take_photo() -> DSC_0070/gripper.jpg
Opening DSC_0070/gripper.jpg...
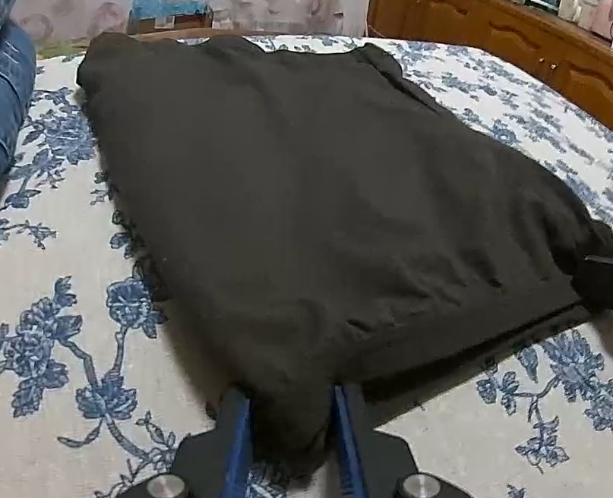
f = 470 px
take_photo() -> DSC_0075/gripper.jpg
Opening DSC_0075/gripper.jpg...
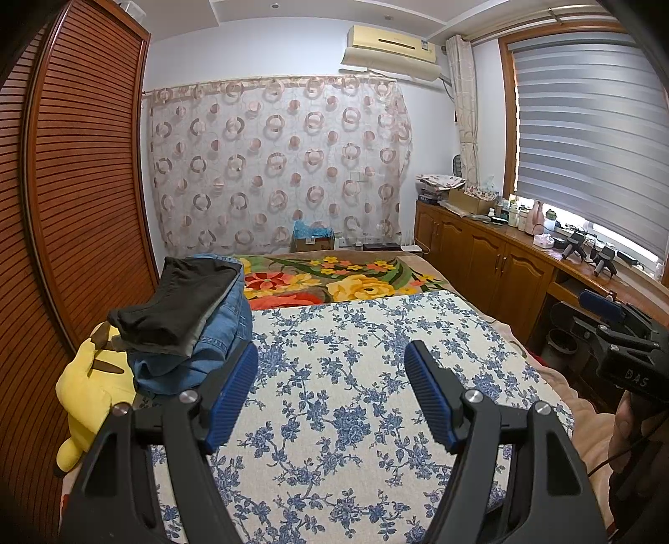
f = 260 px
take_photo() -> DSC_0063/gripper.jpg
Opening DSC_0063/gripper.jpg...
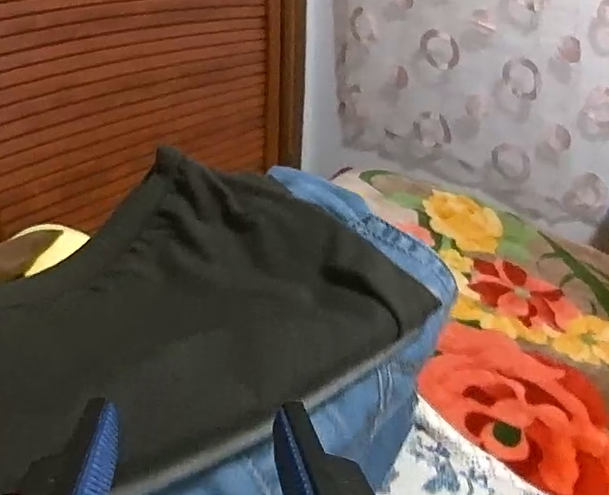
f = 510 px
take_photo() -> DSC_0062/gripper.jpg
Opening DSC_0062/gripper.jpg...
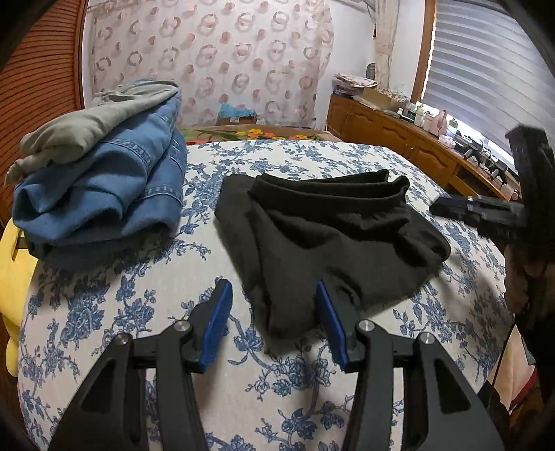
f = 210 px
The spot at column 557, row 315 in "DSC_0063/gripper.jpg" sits 90 centimeters from the camera.
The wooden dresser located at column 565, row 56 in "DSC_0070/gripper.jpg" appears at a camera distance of 125 centimeters.
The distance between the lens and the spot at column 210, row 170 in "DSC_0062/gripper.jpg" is 28 centimeters.
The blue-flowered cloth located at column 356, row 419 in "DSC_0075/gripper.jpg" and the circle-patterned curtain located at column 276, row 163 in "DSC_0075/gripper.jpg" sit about 204 centimeters from each other.
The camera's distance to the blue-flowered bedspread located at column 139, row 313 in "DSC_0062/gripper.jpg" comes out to 12 centimeters.
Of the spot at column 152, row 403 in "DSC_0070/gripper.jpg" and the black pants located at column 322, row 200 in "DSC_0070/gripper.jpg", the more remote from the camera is the black pants located at column 322, row 200 in "DSC_0070/gripper.jpg".
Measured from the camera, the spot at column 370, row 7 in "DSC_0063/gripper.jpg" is 186 centimeters away.
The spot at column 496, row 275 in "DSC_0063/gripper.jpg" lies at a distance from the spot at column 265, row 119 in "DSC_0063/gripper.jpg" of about 61 centimeters.
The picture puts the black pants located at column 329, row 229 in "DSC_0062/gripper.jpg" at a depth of 17 centimeters.
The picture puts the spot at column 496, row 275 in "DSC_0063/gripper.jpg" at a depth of 100 centimeters.
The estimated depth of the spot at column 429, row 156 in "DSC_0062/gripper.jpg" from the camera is 108 centimeters.
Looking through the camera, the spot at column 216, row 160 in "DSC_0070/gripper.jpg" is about 20 centimeters away.
